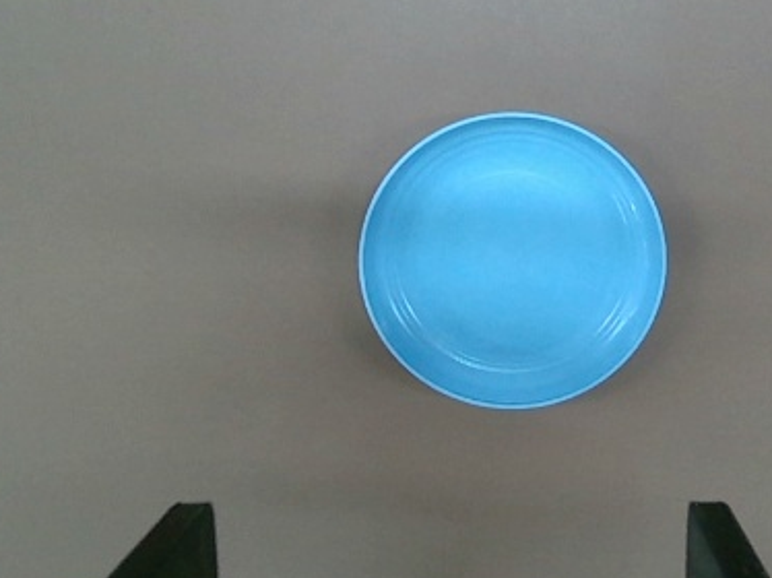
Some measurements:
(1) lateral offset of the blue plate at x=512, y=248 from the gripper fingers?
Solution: Right 16 millimeters.
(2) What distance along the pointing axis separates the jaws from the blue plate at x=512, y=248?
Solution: Around 368 millimeters.
